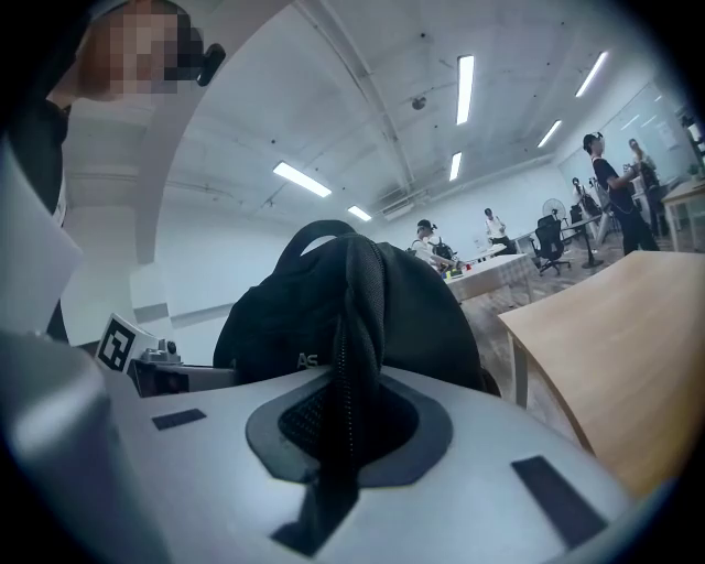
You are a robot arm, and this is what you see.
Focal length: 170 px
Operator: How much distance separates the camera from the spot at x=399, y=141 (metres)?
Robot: ~2.68 metres
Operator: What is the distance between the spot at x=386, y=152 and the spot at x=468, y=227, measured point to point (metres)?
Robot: ~3.28 metres
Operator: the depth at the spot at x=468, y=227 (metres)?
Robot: ~4.34 metres
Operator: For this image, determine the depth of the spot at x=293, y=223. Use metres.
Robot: ~4.06 metres
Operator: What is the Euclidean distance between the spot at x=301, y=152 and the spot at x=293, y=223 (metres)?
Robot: ~2.02 metres
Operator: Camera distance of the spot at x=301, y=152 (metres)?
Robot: ~2.26 metres
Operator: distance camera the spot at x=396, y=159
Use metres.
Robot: ~3.20 metres
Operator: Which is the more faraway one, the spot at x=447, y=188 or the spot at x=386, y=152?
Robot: the spot at x=447, y=188
